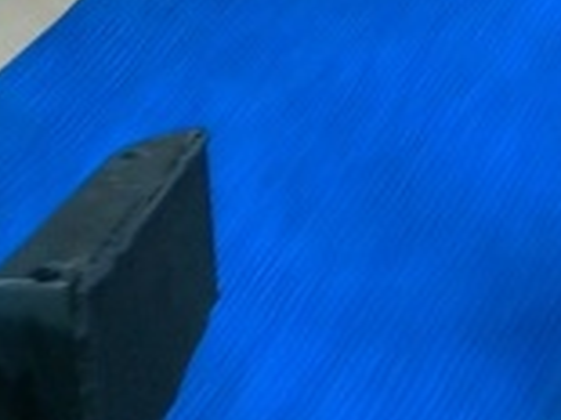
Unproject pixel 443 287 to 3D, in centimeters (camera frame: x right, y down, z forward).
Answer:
(3.2, 1.5, 15.5)

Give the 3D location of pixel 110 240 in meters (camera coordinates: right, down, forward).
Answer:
(-0.015, 0.003, 0.075)

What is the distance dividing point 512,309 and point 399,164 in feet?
0.131

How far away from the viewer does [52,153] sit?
0.193m

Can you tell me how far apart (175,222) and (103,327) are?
0.74 inches

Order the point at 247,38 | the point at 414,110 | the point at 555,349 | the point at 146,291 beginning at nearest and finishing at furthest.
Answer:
the point at 146,291, the point at 555,349, the point at 414,110, the point at 247,38

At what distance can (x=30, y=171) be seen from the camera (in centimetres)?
19.2

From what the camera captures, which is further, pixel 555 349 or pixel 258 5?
pixel 258 5

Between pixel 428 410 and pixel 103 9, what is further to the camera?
pixel 103 9

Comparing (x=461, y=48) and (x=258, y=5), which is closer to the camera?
(x=461, y=48)

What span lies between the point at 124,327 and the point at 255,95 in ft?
0.394

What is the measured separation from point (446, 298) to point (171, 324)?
0.259 feet

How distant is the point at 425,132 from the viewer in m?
0.171

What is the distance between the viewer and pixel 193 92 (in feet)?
0.641

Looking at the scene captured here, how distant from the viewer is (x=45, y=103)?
7.89 inches

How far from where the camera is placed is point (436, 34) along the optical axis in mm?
181

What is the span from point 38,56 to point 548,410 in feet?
0.489

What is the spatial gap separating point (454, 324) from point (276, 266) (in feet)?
0.130

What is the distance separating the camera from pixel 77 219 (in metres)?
0.080

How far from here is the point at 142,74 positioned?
0.202 m

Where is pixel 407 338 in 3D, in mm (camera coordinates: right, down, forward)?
(25, 25, 153)

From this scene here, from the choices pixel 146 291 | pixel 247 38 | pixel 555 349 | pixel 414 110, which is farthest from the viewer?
pixel 247 38

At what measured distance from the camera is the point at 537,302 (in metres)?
0.148
